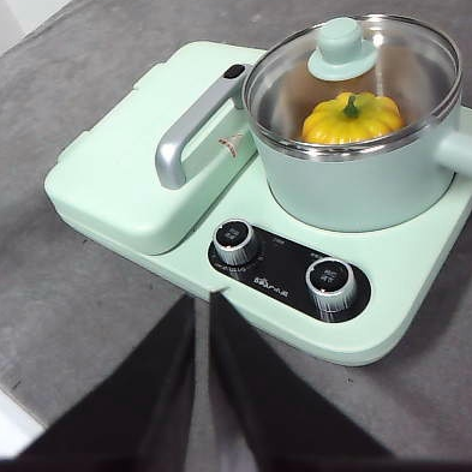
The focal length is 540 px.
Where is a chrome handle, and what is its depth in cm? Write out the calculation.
Pixel: (172, 177)
Opposite edges: (159, 178), (246, 65)
Size in pixels = sqrt((246 - 159)**2 + (178 - 65)**2) = 143 px
Physical size ~ 13.1 cm
Distance from the camera = focal length * physical size / size in pixels = 540 * 13.1 / 143 = 49.5 cm
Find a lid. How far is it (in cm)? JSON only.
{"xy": [399, 58], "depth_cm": 42.5}
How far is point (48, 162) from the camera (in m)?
0.696
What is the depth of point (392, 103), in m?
0.434
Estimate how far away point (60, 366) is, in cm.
47.9
